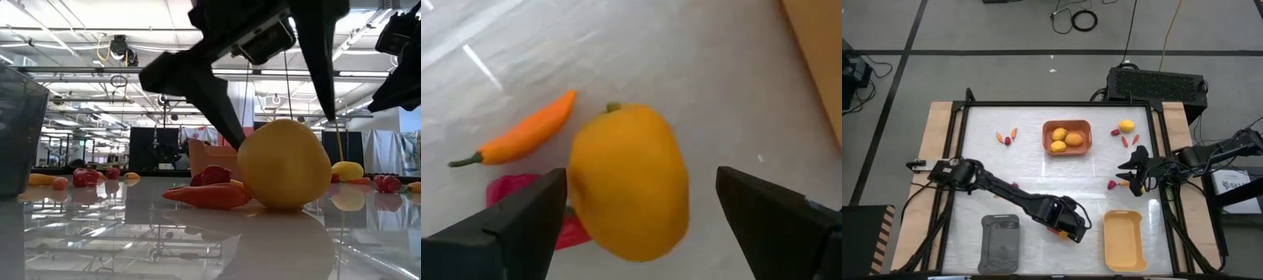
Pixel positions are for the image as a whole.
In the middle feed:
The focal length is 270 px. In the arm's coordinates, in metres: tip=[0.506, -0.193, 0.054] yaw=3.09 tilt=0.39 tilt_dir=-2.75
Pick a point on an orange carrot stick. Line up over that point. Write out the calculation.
Orange carrot stick: pixel (518, 137)
Spot straight below the gripper: (639, 181)
Error right in the picture: about -0.045 m
Error up in the picture: about 0.016 m
Picture right, in the arm's axes = (cos(yaw), sin(yaw)) = (cos(3.09), sin(3.09)) = (-0.999, 0.052)
Picture up, in the arm's axes = (-sin(yaw), cos(yaw)) = (-0.052, -0.999)
Move = error right * picture right + error up * picture up = -0.045 * (-0.999, 0.052) + 0.016 * (-0.052, -0.999) = (0.044, -0.018) m
New position = tip + move = (0.506, -0.193) + (0.044, -0.018) = (0.550, -0.211) m
Length of the move = sqrt(0.044^2 + (-0.018)^2) = 0.048 m
Lined up before the move (within 0.02 m)? 0.048 >= 0.02, so no
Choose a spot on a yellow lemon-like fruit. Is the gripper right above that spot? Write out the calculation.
Yellow lemon-like fruit: pixel (630, 182)
Spot straight below the gripper: (639, 181)
Error right in the picture: about -0.009 m
Error up in the picture: about 0.006 m
Picture right, in the arm's axes = (cos(yaw), sin(yaw)) = (cos(3.09), sin(3.09)) = (-0.999, 0.052)
Picture up, in the arm's axes = (-sin(yaw), cos(yaw)) = (-0.052, -0.999)
Move = error right * picture right + error up * picture up = -0.009 * (-0.999, 0.052) + 0.006 * (-0.052, -0.999) = (0.009, -0.006) m
New position = tip + move = (0.506, -0.193) + (0.009, -0.006) = (0.515, -0.199) m
Length of the move = sqrt(0.009^2 + (-0.006)^2) = 0.011 m
Lined up (within 0.02 m)? 0.011 < 0.02, so yes
